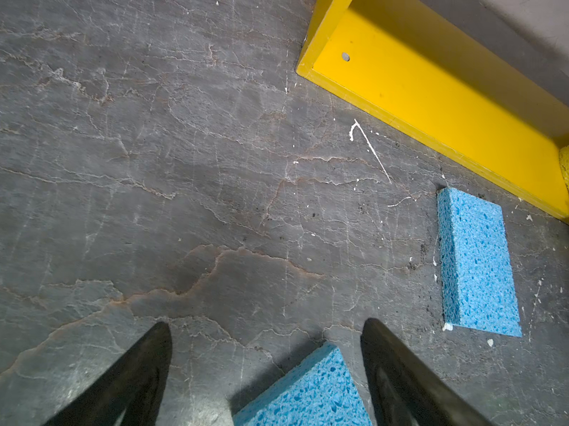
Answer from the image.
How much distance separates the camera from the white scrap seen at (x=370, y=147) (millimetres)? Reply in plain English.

Along the camera's viewing axis, the white scrap seen at (x=370, y=147) is 242 millimeters out.

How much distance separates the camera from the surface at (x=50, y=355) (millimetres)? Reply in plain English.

Along the camera's viewing axis, the surface at (x=50, y=355) is 120 millimeters out.

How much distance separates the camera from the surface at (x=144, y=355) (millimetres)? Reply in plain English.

Along the camera's viewing axis, the surface at (x=144, y=355) is 75 millimeters out.

